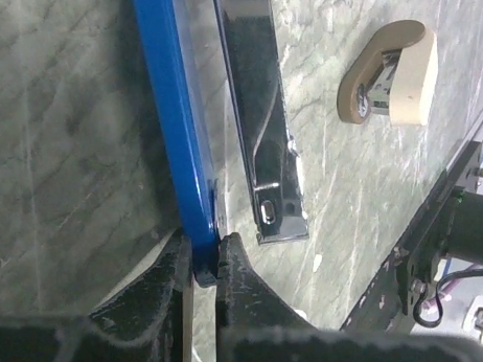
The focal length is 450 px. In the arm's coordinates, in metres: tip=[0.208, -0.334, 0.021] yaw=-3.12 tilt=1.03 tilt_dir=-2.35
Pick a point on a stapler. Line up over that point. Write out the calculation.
Stapler: at (172, 90)
Where the gripper would land: (173, 227)
Offset right in the picture ≈ -0.022 m
Offset up in the picture ≈ 0.048 m
Picture right, in the arm's axes = (cos(yaw), sin(yaw)) = (cos(-3.12), sin(-3.12)) = (-1.000, -0.022)
Picture up, in the arm's axes = (-sin(yaw), cos(yaw)) = (0.022, -1.000)
Move = offset right · picture right + offset up · picture up = -0.022 · (-1.000, -0.022) + 0.048 · (0.022, -1.000) = (0.023, -0.048) m
Goal = tip + move = (0.208, -0.334) + (0.023, -0.048) = (0.231, -0.382) m
Distance to move = √(0.023² + (-0.048)²) = 0.053 m
Lined up before moving (within 0.02 m)? 0.053 ≥ 0.02, so no
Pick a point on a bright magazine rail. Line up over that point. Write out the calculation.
Bright magazine rail: at (257, 90)
Where the gripper would land: (173, 227)
Offset right in the picture ≈ 0.000 m
Offset up in the picture ≈ 0.049 m
Picture right, in the arm's axes = (cos(yaw), sin(yaw)) = (cos(-3.12), sin(-3.12)) = (-1.000, -0.022)
Picture up, in the arm's axes = (-sin(yaw), cos(yaw)) = (0.022, -1.000)
Move = offset right · picture right + offset up · picture up = 0.000 · (-1.000, -0.022) + 0.049 · (0.022, -1.000) = (0.001, -0.049) m
Goal = tip + move = (0.208, -0.334) + (0.001, -0.049) = (0.209, -0.383) m
Distance to move = √(0.001² + (-0.049)²) = 0.049 m
Lined up before moving (within 0.02 m)? 0.049 ≥ 0.02, so no
